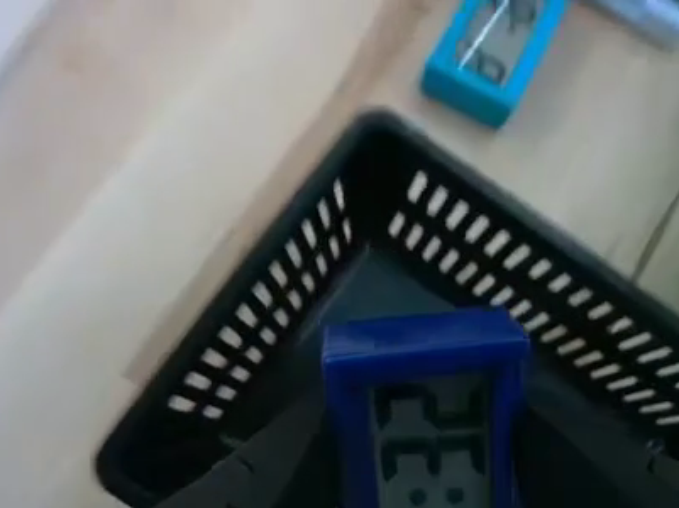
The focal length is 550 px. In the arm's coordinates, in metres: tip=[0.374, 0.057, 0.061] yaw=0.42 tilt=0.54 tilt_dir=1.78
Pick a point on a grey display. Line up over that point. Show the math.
Grey display: at (425, 441)
Where the gripper would land: (429, 405)
Error right in the picture ~ -0.004 m
Error up in the picture ~ -0.007 m
Picture right, in the arm's axes = (cos(yaw), sin(yaw)) = (cos(0.42), sin(0.42)) = (0.913, 0.408)
Picture up, in the arm's axes = (-sin(yaw), cos(yaw)) = (-0.408, 0.913)
Move = error right * picture right + error up * picture up = -0.004 * (0.913, 0.408) + (-0.007) * (-0.408, 0.913) = (-0.001, -0.008) m
Goal = tip + move = (0.374, 0.057) + (-0.001, -0.008) = (0.373, 0.049) m
Distance to move = sqrt((-0.001)**2 + (-0.008)**2) = 0.008 m
Already lined up (within 0.02 m)? 0.008 < 0.02, so yes
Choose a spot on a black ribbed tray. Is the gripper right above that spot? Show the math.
Black ribbed tray: at (256, 253)
Where the gripper would land: (429, 405)
Error right in the picture ~ -0.037 m
Error up in the picture ~ 0.035 m
Picture right, in the arm's axes = (cos(yaw), sin(yaw)) = (cos(0.42), sin(0.42)) = (0.913, 0.408)
Picture up, in the arm's axes = (-sin(yaw), cos(yaw)) = (-0.408, 0.913)
Move = error right * picture right + error up * picture up = -0.037 * (0.913, 0.408) + 0.035 * (-0.408, 0.913) = (-0.048, 0.017) m
Goal = tip + move = (0.374, 0.057) + (-0.048, 0.017) = (0.326, 0.074) m
Distance to move = sqrt((-0.048)**2 + 0.017**2) = 0.051 m
Lined up (within 0.02 m)? 0.051 >= 0.02, so no
